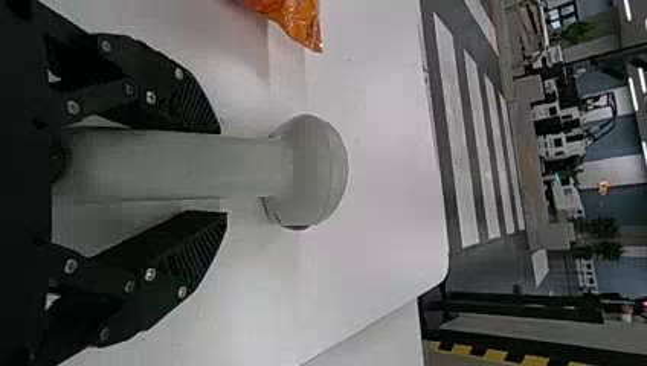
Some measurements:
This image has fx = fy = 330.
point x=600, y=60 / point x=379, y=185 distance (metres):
6.61
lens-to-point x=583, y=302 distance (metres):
1.97
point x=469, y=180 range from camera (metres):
3.31
